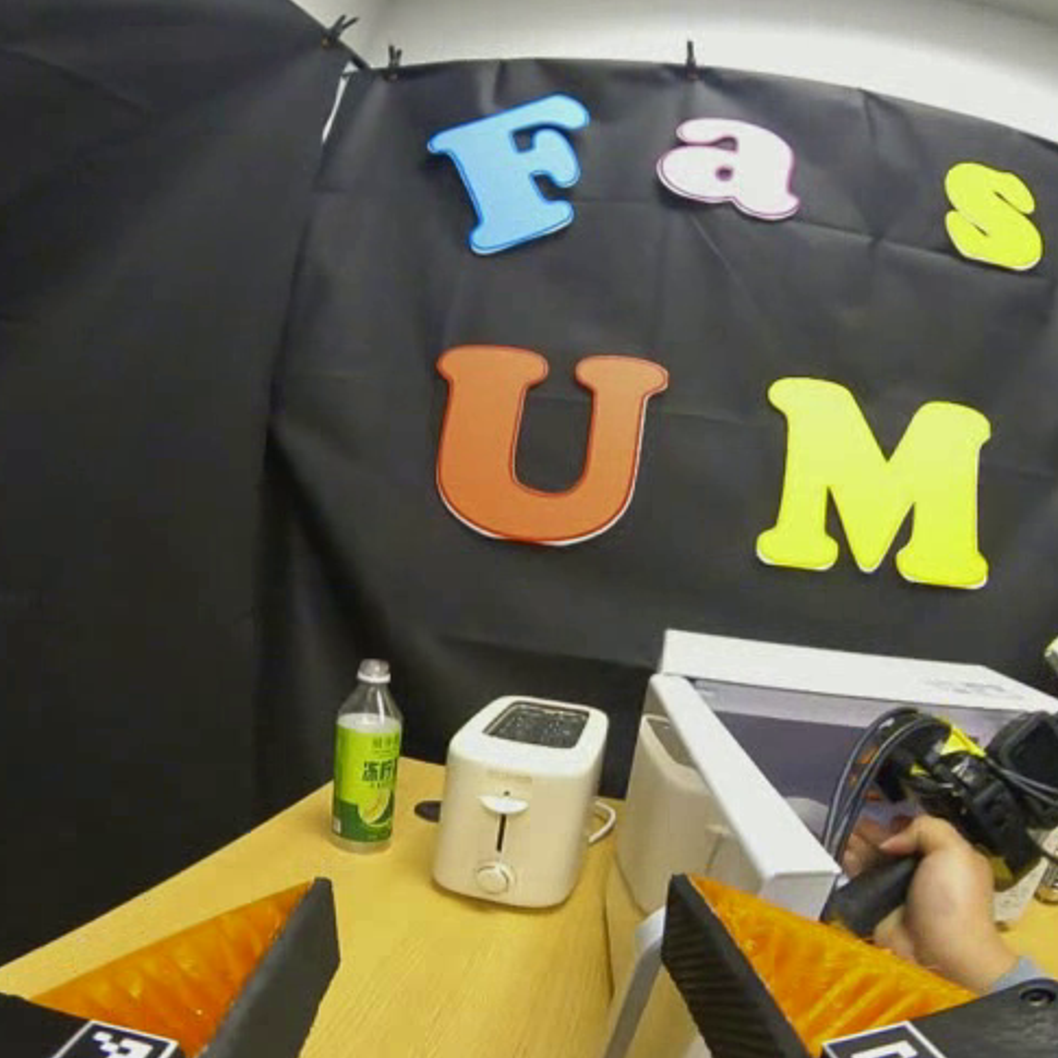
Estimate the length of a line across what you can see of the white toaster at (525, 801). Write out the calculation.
Real span ~ 12.3 cm
Opposite edges: (446, 788), (590, 812)
Span in pixels = sqrt((590 - 446)**2 + (812 - 788)**2) = 146 px
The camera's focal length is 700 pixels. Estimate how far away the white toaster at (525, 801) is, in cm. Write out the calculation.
Depth = focal length * real span / span in pixels = 700 * 12.3 / 146 = 59.0 cm
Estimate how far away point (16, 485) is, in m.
0.656
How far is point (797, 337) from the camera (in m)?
0.923
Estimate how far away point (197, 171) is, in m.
0.763
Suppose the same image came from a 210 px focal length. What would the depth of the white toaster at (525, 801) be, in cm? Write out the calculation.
Depth = focal length * real span / span in pixels = 210 * 12.3 / 146 = 17.7 cm
